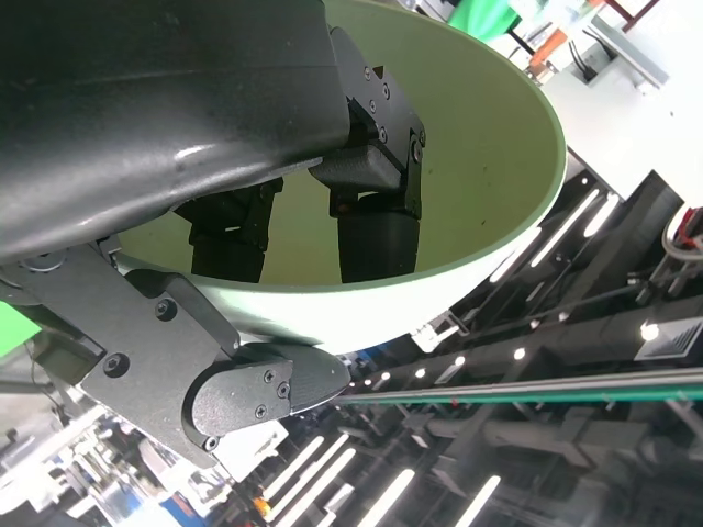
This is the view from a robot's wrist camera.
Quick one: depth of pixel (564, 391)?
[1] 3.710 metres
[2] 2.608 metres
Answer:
1
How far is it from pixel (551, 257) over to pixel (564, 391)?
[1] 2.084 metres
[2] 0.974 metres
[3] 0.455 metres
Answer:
1
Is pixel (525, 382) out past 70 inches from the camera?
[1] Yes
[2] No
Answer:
1
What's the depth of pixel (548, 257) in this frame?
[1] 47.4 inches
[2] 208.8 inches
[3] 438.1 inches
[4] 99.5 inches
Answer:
2
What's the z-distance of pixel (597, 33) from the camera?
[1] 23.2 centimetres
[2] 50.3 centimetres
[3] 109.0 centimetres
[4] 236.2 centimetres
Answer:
3
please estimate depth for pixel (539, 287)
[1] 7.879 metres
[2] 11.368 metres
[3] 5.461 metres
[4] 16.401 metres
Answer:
3
